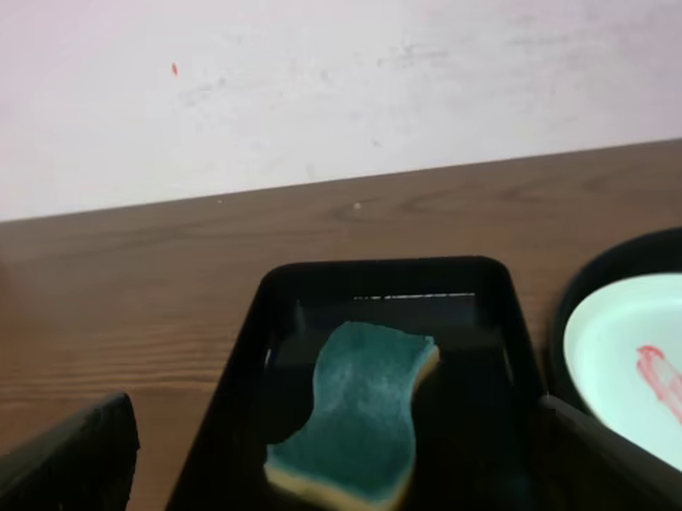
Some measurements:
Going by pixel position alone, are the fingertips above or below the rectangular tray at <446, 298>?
In the image, the fingertips are below the rectangular tray at <446, 298>.
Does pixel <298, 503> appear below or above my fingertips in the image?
In the image, pixel <298, 503> is below the fingertips.
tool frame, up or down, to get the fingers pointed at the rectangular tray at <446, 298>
Shift down.
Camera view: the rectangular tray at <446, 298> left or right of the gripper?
right
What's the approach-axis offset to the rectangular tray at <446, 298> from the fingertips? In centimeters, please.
Roughly 24 cm.
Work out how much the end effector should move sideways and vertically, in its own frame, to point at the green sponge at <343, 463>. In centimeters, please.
The gripper should go 1 cm right and 12 cm down.
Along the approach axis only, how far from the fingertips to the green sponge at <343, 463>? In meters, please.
Around 0.09 m forward.
